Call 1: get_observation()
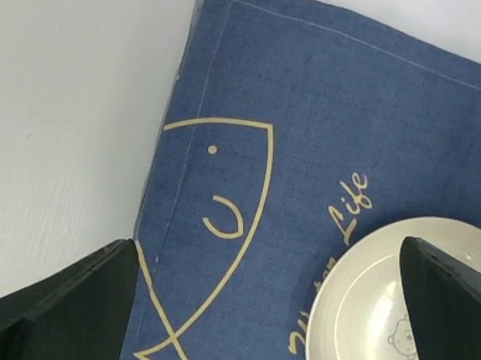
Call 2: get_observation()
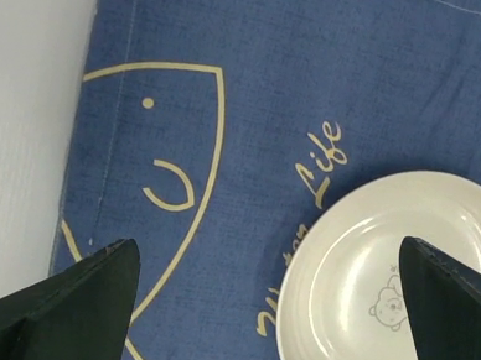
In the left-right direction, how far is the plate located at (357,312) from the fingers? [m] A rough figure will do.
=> right 0.07 metres
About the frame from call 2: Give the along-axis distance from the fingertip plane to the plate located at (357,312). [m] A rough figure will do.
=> 0.08 metres
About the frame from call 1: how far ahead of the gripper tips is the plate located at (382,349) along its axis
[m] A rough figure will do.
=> 0.08 metres
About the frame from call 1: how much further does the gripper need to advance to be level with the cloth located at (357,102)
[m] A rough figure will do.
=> 0.23 metres
